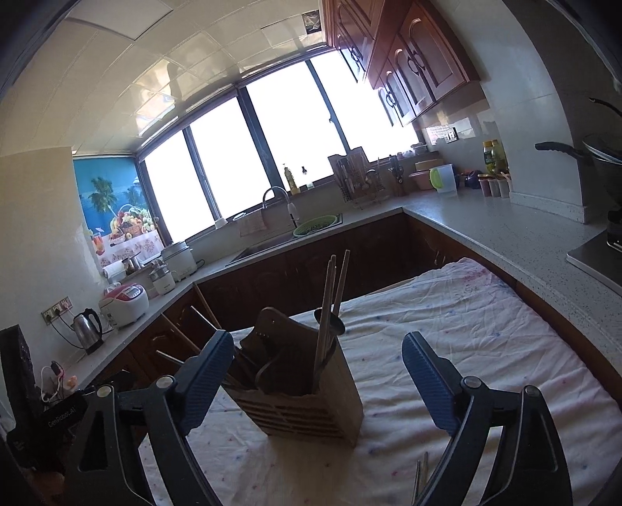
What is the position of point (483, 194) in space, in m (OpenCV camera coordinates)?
(0.744, -0.322, 0.836)

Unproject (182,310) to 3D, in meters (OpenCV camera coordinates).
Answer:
(-0.844, 0.272, 1.338)

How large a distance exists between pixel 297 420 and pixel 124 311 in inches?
50.54

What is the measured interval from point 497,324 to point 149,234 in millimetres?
2617

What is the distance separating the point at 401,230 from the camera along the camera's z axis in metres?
1.257

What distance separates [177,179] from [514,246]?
258.2cm

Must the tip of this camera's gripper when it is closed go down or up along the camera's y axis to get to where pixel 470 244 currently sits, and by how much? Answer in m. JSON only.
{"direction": "up", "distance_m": 0.095}

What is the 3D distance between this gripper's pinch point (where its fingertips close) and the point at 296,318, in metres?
0.490

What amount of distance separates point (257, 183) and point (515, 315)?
2.069 m

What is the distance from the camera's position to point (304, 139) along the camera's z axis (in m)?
1.823

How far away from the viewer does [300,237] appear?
4.802 feet

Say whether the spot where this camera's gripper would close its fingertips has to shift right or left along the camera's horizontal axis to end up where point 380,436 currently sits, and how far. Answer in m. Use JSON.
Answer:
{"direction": "right", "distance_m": 0.079}

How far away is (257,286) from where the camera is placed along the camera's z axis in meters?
1.466

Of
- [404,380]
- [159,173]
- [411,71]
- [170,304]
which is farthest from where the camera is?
[159,173]

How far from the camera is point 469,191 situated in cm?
100.5

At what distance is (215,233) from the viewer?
198.9cm

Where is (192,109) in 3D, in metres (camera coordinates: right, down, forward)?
(-1.197, -1.523, 1.727)

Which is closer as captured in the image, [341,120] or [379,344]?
[379,344]

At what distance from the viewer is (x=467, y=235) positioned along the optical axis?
0.552 m

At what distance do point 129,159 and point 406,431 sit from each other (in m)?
2.926

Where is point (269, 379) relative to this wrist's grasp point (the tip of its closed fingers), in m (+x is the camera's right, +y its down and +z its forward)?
(-0.052, 0.086, 0.109)

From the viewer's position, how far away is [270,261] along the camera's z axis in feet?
4.601

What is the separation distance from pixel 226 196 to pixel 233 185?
0.433 ft

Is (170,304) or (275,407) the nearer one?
(275,407)

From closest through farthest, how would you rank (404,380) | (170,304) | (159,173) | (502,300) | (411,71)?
(404,380) < (502,300) < (411,71) < (170,304) < (159,173)

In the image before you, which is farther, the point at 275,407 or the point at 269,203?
the point at 269,203

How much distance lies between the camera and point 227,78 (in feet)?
5.036
